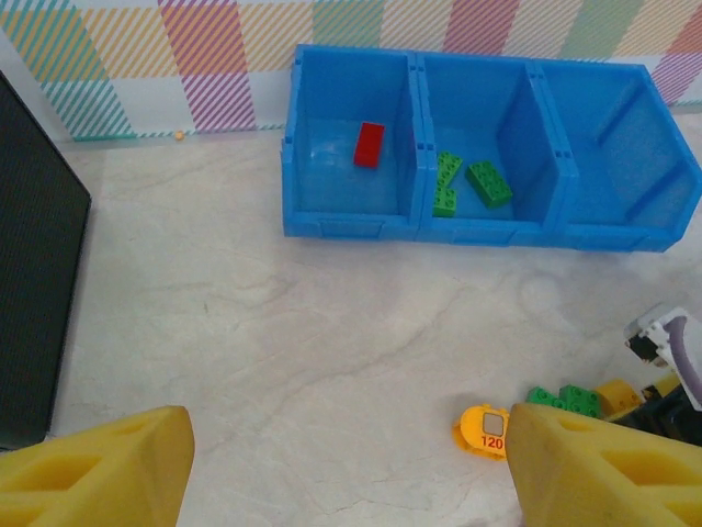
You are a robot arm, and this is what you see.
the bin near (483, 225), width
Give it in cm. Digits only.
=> 15
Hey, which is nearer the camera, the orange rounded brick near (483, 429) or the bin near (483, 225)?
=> orange rounded brick
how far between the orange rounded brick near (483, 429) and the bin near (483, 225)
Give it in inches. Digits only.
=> 9
